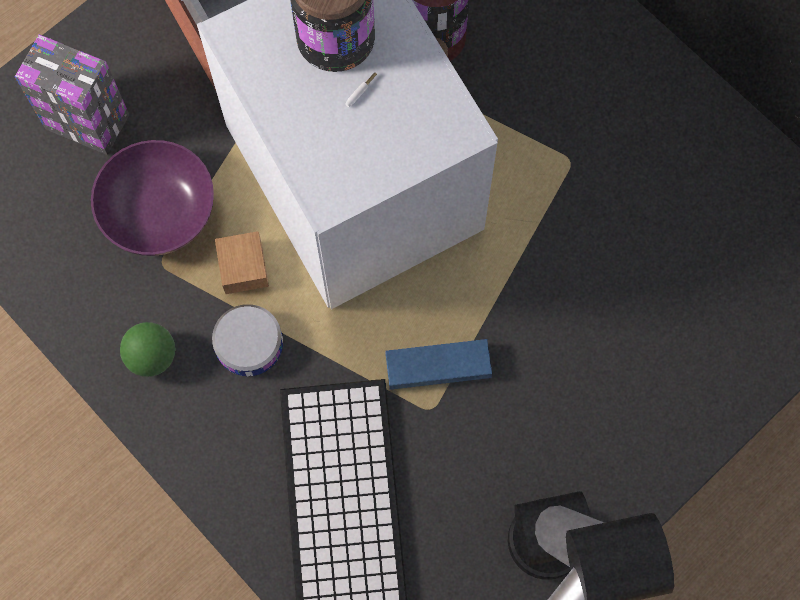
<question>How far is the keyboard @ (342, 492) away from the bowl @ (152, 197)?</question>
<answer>46 centimeters</answer>
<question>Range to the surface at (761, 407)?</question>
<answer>174 centimeters</answer>
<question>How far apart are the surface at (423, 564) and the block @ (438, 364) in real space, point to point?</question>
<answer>24 centimeters</answer>
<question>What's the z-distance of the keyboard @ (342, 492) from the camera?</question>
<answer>169 centimeters</answer>
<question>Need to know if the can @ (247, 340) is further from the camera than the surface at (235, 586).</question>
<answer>no</answer>
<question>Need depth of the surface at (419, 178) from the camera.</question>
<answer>153 centimeters</answer>
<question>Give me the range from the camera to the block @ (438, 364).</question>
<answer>173 centimeters</answer>
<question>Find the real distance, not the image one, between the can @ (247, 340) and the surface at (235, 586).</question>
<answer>76 centimeters</answer>
